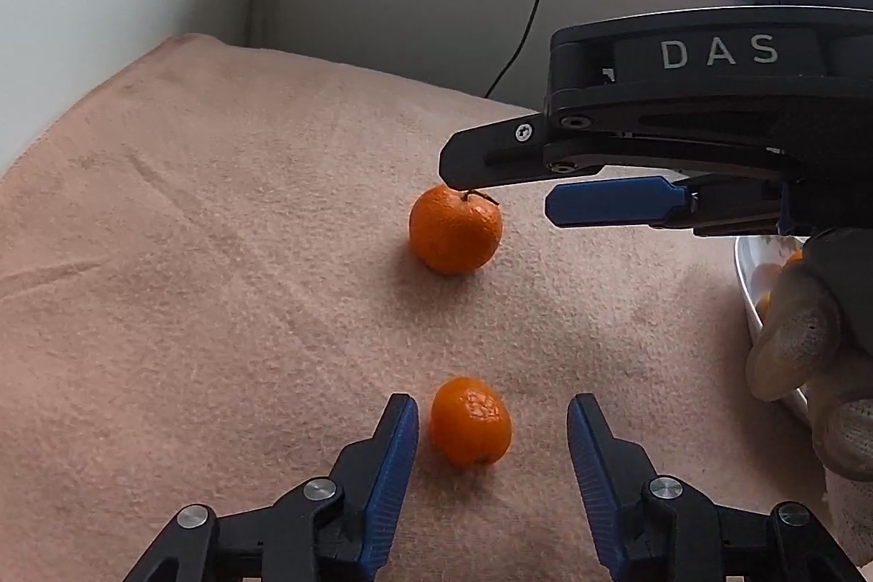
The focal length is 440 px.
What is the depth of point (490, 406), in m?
0.126
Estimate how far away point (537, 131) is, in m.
0.105
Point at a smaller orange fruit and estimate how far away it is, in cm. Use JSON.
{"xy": [471, 431], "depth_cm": 12.0}
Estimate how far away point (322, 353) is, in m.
0.134
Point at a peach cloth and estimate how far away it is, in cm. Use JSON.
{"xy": [185, 298], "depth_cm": 12.6}
